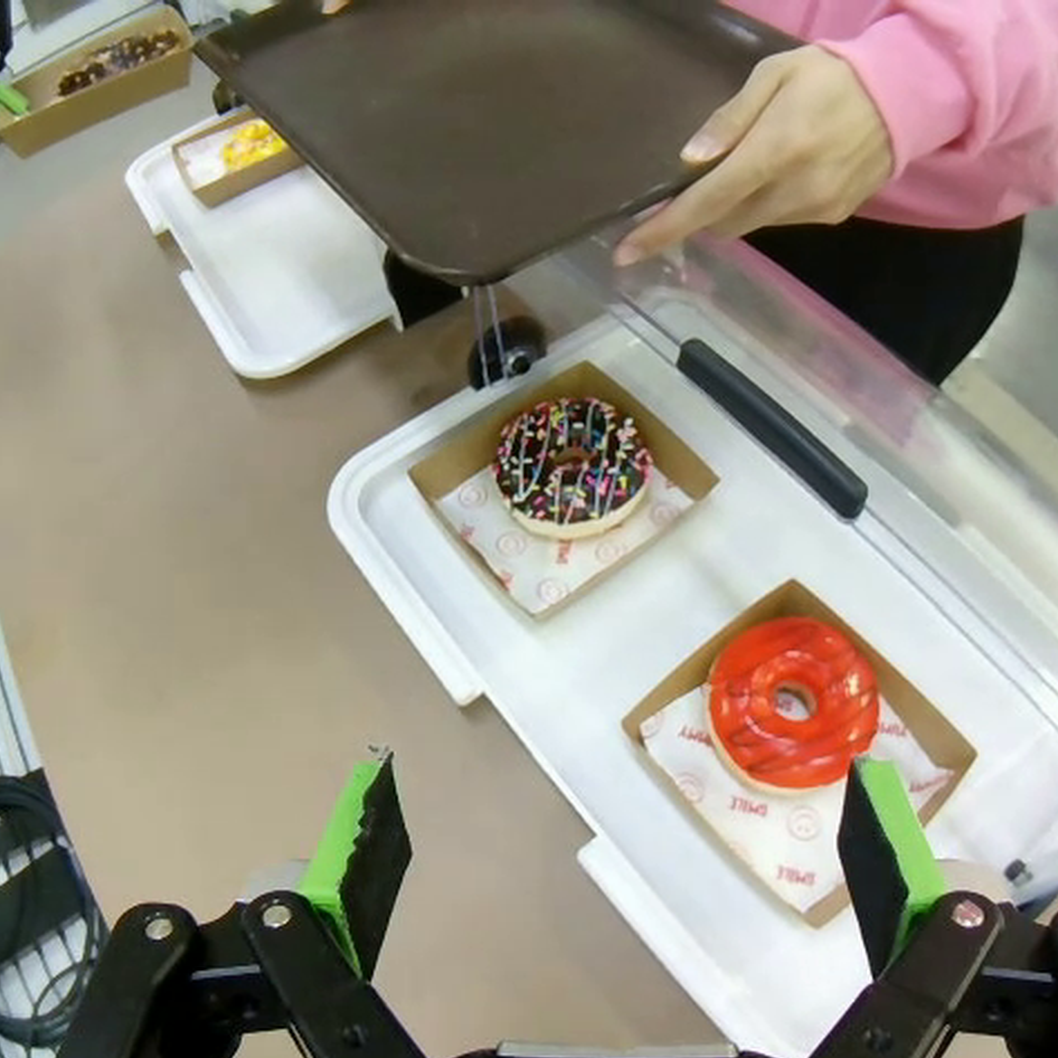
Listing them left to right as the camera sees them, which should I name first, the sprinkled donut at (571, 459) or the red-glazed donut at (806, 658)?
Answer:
The sprinkled donut.
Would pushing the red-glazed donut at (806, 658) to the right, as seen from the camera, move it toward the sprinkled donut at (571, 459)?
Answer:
No.
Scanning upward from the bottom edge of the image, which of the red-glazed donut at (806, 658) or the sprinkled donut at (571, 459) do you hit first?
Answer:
The red-glazed donut.
